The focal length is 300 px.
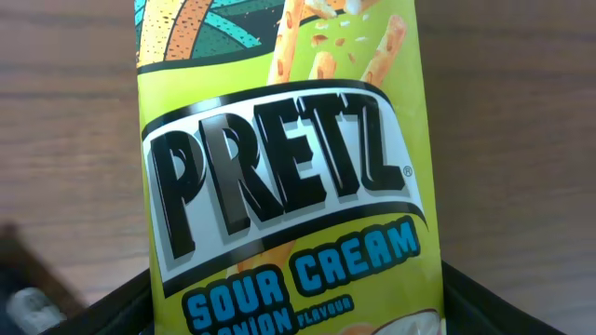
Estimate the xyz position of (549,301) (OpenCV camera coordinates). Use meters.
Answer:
(0.094, 0.050, 0.111)

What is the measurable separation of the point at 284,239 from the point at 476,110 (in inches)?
3.63

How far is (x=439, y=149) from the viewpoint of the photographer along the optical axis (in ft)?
0.372

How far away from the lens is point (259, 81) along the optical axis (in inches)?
2.86

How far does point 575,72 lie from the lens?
0.113 m

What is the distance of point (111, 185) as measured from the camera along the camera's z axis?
11.7 cm

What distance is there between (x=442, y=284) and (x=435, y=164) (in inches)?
2.09

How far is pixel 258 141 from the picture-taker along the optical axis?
7.1 cm

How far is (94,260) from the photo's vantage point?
0.116 meters

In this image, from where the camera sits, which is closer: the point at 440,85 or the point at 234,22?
the point at 234,22

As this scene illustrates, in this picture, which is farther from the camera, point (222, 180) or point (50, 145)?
point (50, 145)

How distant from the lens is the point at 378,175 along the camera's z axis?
0.071m

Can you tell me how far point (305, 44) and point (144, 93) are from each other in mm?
43

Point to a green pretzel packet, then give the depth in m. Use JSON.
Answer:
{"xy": [279, 186], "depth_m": 0.069}

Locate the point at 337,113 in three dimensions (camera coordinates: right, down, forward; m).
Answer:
(0.010, -0.013, 0.072)

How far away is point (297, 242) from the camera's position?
0.067 meters

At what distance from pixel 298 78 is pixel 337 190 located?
2.8cm
